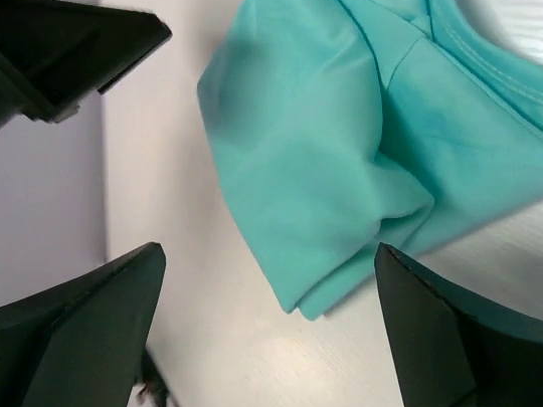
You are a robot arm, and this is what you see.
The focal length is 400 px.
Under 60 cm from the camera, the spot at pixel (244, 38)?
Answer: yep
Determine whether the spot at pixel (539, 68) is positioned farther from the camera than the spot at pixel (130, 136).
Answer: nope
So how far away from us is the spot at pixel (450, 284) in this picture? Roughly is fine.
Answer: 10 cm
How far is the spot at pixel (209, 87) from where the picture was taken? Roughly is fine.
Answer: 33 cm
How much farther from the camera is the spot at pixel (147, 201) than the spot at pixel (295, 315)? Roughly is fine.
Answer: 28 cm
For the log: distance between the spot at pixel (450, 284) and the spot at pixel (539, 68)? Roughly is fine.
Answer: 11 cm
